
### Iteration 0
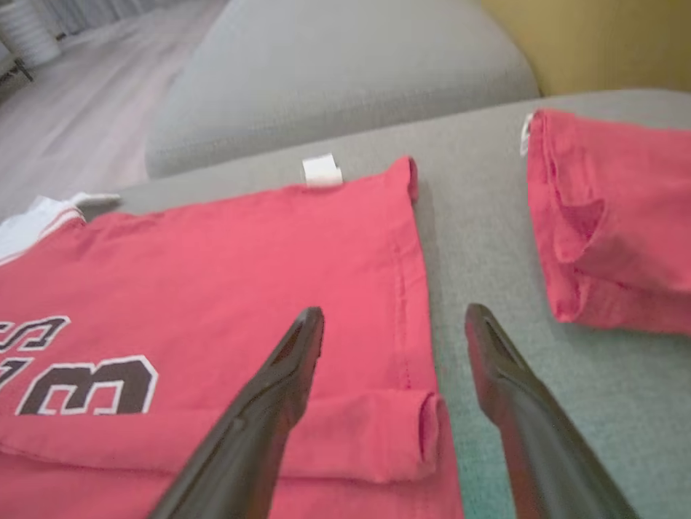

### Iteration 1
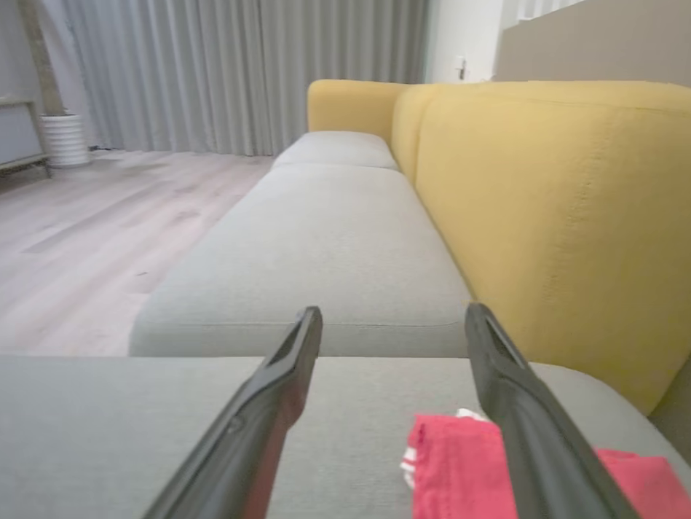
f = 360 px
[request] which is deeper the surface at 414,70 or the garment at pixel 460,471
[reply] the surface at 414,70
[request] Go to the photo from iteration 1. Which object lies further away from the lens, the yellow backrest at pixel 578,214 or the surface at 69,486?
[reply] the yellow backrest at pixel 578,214
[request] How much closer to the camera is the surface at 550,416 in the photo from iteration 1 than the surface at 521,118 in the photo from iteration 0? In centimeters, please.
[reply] 23.4 centimetres
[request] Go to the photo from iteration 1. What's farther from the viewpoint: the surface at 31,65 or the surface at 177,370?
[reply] the surface at 31,65
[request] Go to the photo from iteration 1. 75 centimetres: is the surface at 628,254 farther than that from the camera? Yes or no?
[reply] no
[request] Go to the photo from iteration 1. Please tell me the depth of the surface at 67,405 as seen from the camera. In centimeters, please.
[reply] 33.7 centimetres
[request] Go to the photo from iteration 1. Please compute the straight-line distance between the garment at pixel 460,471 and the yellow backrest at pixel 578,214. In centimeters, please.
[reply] 35.9 centimetres
